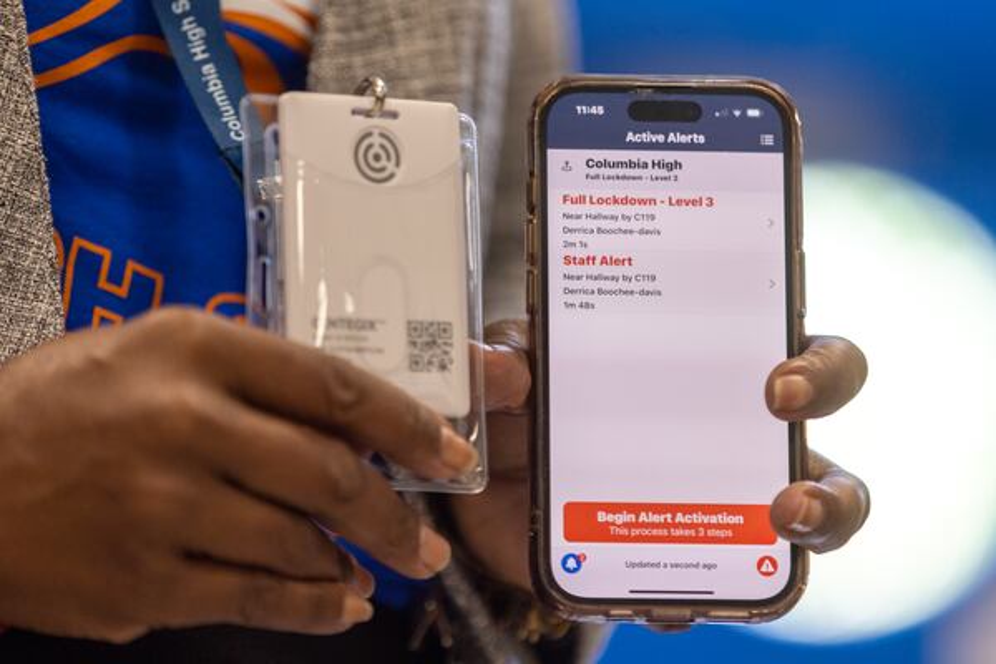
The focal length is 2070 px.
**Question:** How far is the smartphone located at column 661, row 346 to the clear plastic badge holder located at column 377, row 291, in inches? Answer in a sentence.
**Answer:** The segment joining the smartphone located at column 661, row 346 and the clear plastic badge holder located at column 377, row 291 has a length of 4.9 in.

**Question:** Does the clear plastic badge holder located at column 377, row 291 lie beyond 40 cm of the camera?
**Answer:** yes

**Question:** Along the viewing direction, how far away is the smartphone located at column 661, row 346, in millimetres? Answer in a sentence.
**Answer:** The distance between the lens and the smartphone located at column 661, row 346 is 611 mm.

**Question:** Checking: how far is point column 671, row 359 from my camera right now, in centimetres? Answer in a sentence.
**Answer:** Point column 671, row 359 lies at roughly 61.1 cm from the camera.

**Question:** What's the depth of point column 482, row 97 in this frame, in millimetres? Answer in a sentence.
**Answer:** From the viewpoint of this photo, point column 482, row 97 is 746 mm away.

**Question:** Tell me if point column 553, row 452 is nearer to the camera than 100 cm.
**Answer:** yes

